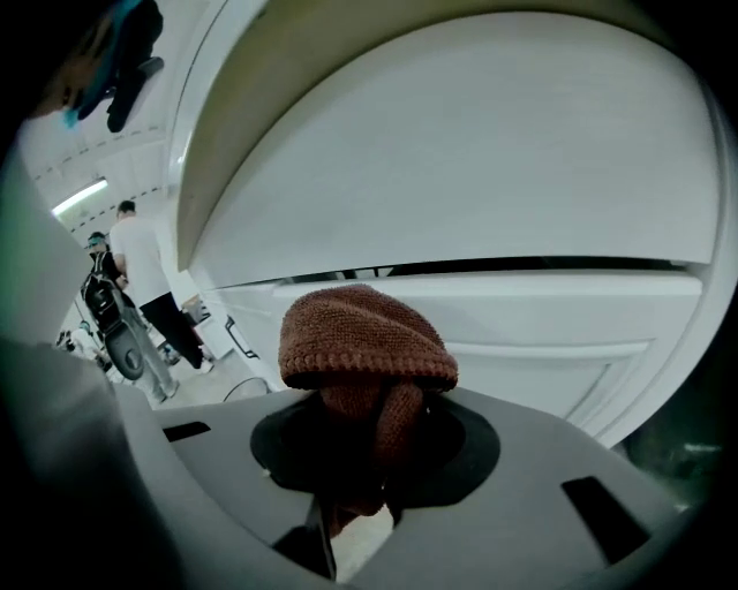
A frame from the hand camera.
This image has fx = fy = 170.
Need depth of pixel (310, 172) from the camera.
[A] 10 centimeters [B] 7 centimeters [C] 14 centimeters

[B]

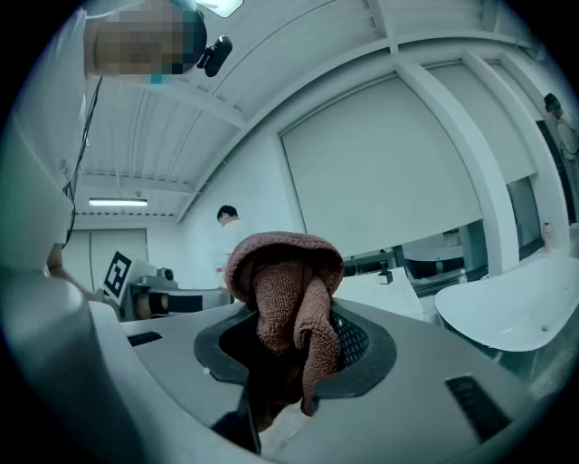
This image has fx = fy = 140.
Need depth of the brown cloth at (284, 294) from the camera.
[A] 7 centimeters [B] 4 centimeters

[A]

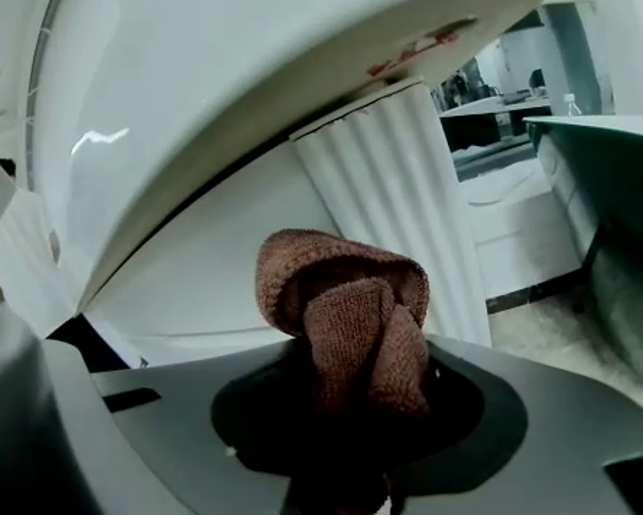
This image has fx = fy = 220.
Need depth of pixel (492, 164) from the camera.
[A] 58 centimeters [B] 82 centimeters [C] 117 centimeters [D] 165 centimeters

[A]

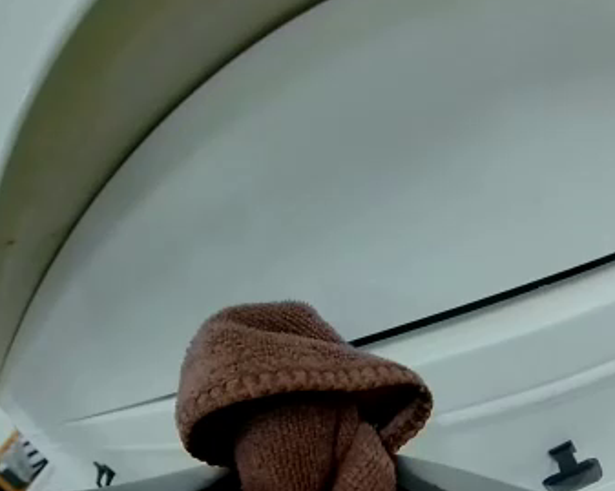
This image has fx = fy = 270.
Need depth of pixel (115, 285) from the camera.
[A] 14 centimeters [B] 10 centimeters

[B]

